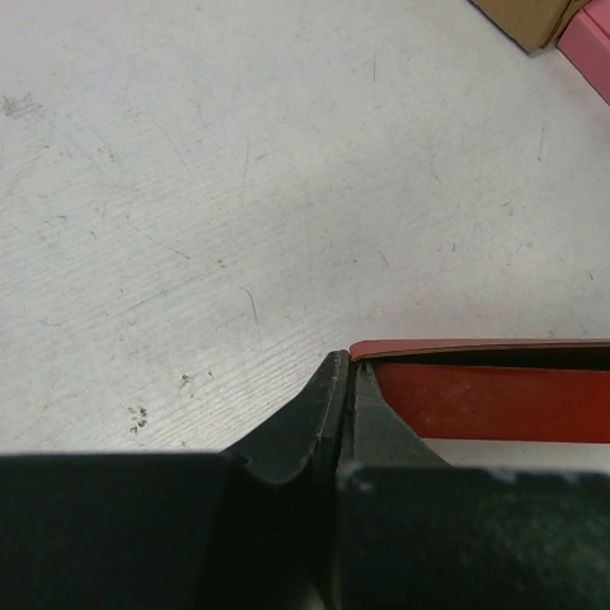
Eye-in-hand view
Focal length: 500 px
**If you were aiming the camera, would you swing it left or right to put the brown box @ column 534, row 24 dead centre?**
right

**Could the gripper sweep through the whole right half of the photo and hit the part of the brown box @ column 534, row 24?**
yes

